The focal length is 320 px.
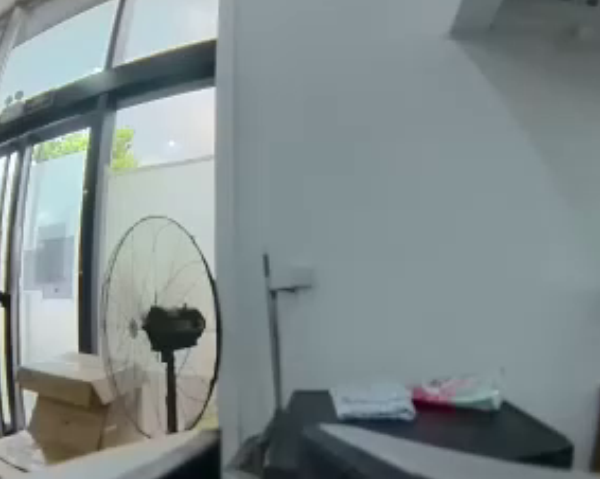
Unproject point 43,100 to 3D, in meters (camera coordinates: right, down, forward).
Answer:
(-1.941, -1.151, 1.936)

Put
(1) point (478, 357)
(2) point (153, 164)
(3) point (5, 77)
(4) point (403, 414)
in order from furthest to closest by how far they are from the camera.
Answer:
(3) point (5, 77) > (2) point (153, 164) > (1) point (478, 357) > (4) point (403, 414)

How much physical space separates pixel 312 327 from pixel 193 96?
1590 mm

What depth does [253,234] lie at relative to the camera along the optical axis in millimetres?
1338

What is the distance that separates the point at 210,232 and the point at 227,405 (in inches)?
35.08

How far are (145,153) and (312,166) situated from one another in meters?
1.16

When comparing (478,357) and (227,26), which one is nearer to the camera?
(478,357)

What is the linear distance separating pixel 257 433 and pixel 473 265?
3.646 ft

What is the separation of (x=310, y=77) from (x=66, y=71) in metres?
2.12

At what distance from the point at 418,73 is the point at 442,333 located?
113.6cm

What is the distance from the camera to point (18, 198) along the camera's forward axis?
73.78 inches

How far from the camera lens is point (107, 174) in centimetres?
184.6

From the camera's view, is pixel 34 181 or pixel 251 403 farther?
pixel 34 181

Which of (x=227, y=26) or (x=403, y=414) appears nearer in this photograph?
(x=403, y=414)

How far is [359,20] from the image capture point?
1.47 metres

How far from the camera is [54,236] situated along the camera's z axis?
70.84 inches

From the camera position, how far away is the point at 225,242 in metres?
1.33

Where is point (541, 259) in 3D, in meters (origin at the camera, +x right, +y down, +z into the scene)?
(1.005, 0.064, 1.202)

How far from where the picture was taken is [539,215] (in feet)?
4.04

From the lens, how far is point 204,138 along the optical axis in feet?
5.94

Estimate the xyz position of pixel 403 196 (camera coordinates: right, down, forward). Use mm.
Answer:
(422, -178, 1302)

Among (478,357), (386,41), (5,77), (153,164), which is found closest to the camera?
(478,357)

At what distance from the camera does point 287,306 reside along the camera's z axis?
127.3cm
